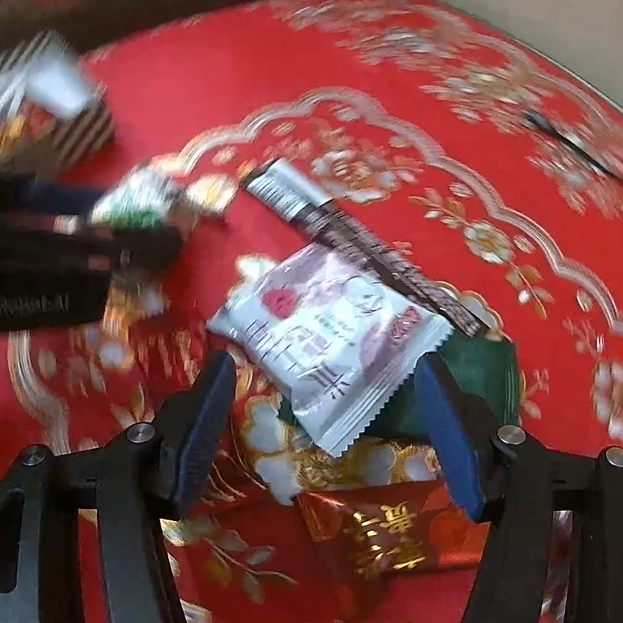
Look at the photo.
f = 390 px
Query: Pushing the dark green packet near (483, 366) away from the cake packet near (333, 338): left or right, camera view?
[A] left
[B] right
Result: B
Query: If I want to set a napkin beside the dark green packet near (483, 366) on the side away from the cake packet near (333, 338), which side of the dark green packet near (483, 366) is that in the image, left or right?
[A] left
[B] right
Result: B
